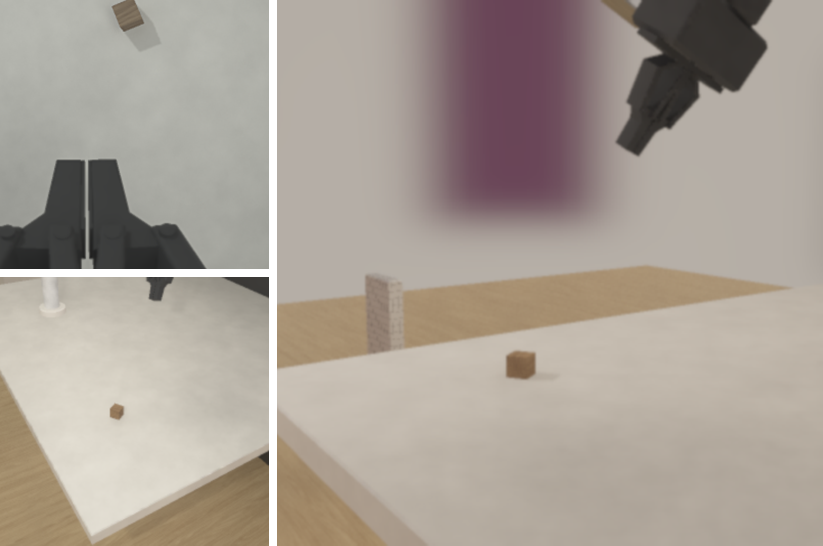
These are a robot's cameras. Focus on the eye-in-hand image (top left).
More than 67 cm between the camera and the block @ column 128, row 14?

No.

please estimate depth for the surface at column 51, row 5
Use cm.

I'd estimate 35.4 cm.

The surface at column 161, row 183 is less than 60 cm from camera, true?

Yes.

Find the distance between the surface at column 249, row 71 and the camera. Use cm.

About 33.3 cm.

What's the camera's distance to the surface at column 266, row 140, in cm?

The depth is 33.6 cm.

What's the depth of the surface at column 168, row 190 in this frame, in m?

Approximately 0.353 m.

